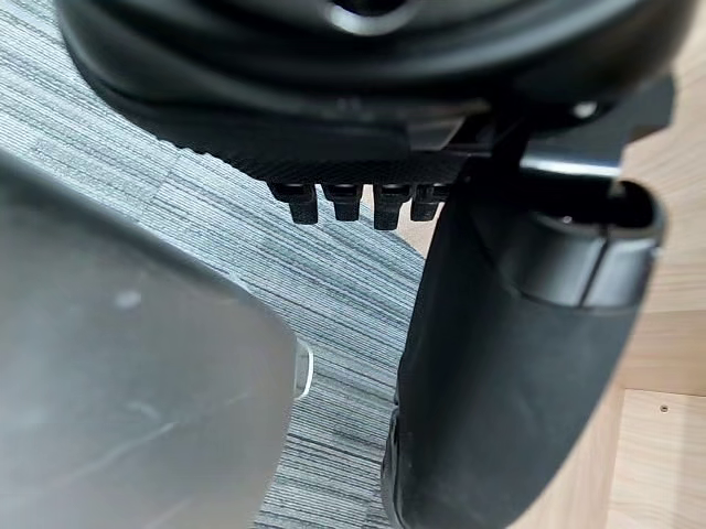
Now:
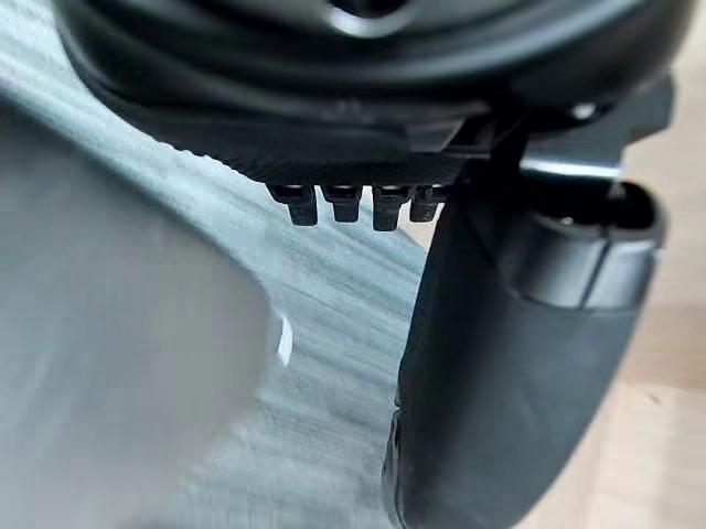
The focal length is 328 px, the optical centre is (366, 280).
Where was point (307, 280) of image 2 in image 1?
[307, 292]
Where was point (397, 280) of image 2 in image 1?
[398, 288]
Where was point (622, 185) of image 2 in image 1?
on the gripper
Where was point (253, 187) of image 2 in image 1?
[250, 198]
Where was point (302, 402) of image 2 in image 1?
[305, 420]
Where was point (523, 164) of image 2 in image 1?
on the gripper
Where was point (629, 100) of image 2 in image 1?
on the gripper
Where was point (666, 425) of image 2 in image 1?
[676, 432]
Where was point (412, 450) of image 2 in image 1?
on the gripper
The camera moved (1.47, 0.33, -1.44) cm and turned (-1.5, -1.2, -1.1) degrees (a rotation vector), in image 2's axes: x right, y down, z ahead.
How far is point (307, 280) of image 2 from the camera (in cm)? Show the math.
Same point in image 1: (307, 292)
Lens distortion: small
Without the rotation = (307, 292) rotated by (1.5, 1.2, 1.1) degrees = (314, 282)
Disparity in x = 314 - 307 = 7 px, too small to triangulate
Depth ≈ 54.7 cm
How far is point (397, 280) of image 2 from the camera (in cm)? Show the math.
Same point in image 1: (398, 288)
Lens distortion: small
Without the rotation = (398, 288) rotated by (1.5, 1.2, 1.1) degrees = (405, 280)
Disparity in x = 405 - 397 = 8 px, too small to triangulate
Depth ≈ 61.9 cm
